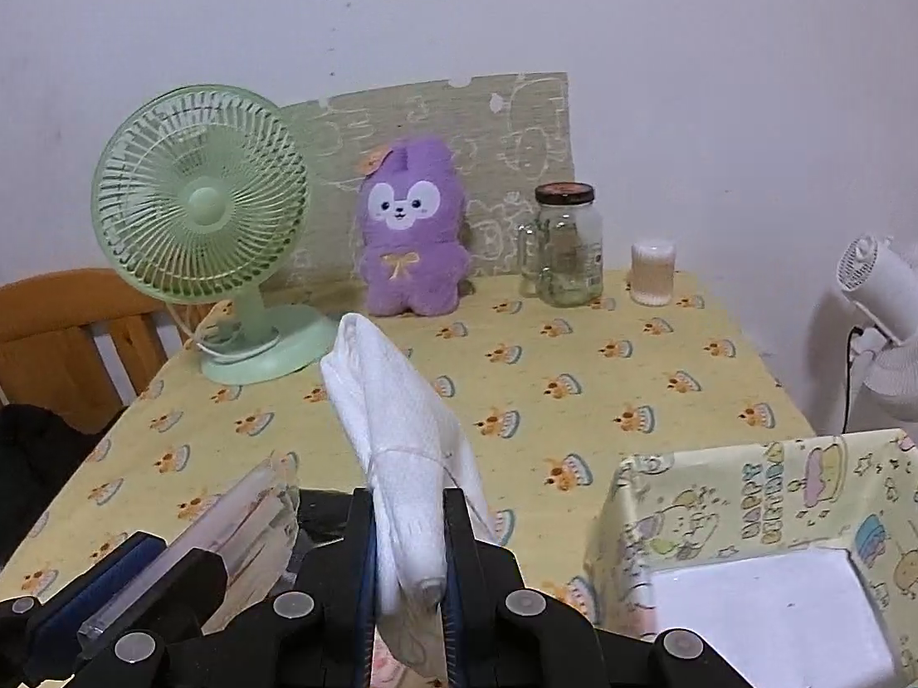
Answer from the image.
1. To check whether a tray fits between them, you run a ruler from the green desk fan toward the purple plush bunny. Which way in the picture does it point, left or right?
right
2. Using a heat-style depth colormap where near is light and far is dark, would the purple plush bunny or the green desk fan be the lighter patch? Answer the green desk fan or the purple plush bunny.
the green desk fan
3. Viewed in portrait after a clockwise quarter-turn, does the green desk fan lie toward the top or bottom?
top
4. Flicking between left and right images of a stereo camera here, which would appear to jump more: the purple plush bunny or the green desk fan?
the green desk fan
